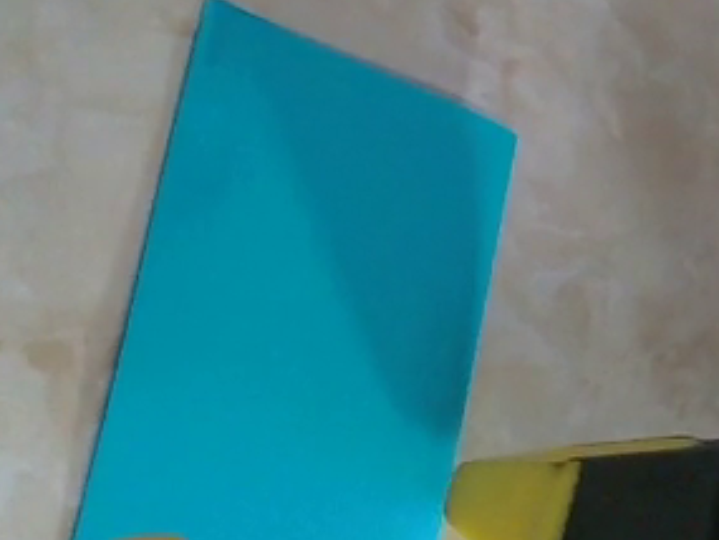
The depth at point 66,59 is 0.210 m.
The camera is separated from point 6,119 by 0.203 m.
Measured in 3D, the distance from point 6,119 to point 331,248 is 0.081 m.
The direct distance between point 520,132 and point 66,59 works out to 0.134 m.
From where the picture was taken, point 331,248 is about 0.249 m away.
Of point 187,463 and point 520,132, the camera is closer to point 187,463.
